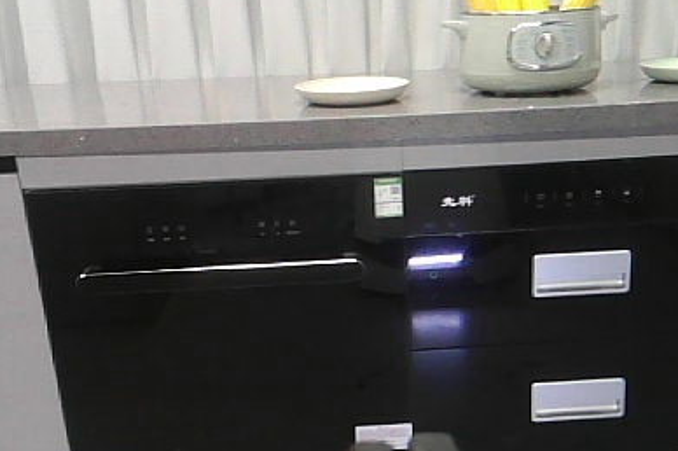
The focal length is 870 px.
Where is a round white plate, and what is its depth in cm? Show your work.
Position in the image: (341, 88)
Opposite edges: (301, 94), (406, 87)
Size in pixels = sqrt((406 - 301)^2 + (94 - 87)^2) = 105 px
Physical size: about 17.3 cm
Depth = focal length * physical size / size in pixels = 870 * 17.3 / 105 = 143.3 cm
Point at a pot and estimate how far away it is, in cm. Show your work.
Position in the image: (516, 51)
Opposite edges: (461, 54), (599, 48)
Size in pixels = sqrt((599 - 461)^2 + (54 - 48)^2) = 138 px
Physical size: about 22.8 cm
Depth = focal length * physical size / size in pixels = 870 * 22.8 / 138 = 143.7 cm
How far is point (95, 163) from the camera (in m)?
1.324
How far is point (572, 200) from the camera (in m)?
1.402
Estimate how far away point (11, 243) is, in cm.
134.7
